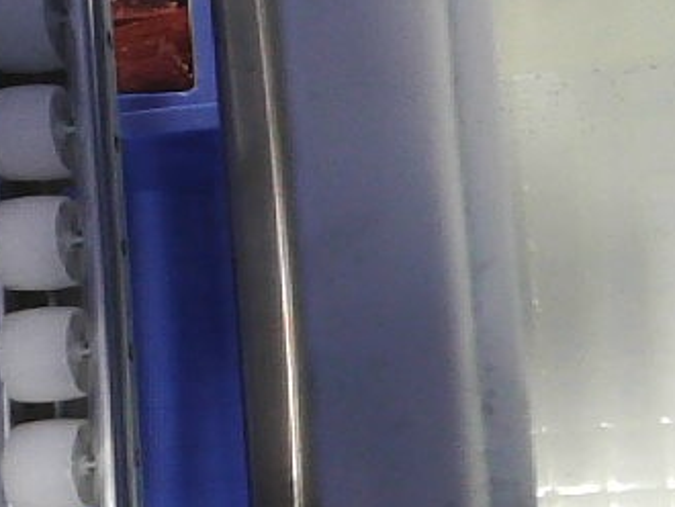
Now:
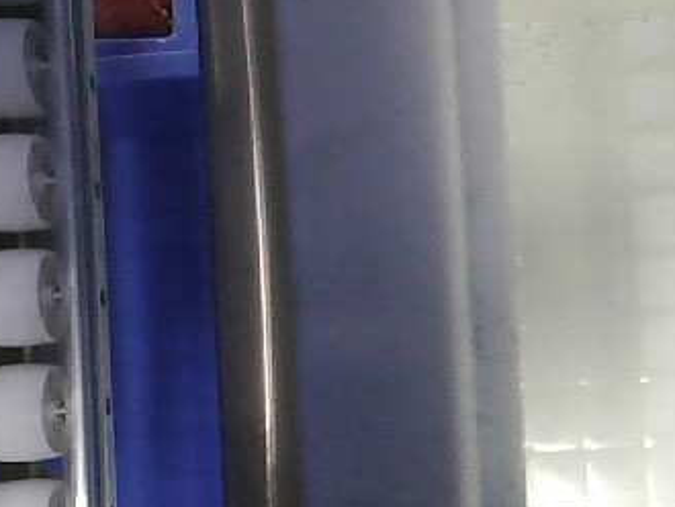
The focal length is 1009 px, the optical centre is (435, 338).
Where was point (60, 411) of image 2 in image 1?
[90, 465]
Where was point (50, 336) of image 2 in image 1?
[79, 391]
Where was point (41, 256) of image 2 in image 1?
[71, 313]
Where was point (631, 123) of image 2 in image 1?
[642, 168]
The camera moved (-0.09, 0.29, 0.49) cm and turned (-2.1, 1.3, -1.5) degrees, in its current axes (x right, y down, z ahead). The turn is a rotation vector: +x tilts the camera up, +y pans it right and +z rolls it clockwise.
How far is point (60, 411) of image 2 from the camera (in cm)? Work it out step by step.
Same point in image 1: (90, 465)
Lens distortion: small
With the camera's turn undone = (90, 465) rotated by (2.1, -1.3, 1.5) degrees = (63, 419)
Disparity in y = 419 − 411 = 8 px, too small to triangulate
Estimated depth ≈ 34.3 cm
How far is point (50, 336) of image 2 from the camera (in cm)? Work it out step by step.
Same point in image 1: (79, 391)
Lens distortion: small
With the camera's turn undone = (79, 391) rotated by (2.1, -1.3, 1.5) degrees = (53, 345)
Disparity in y = 345 − 336 = 9 px, too small to triangulate
Estimated depth ≈ 34.4 cm
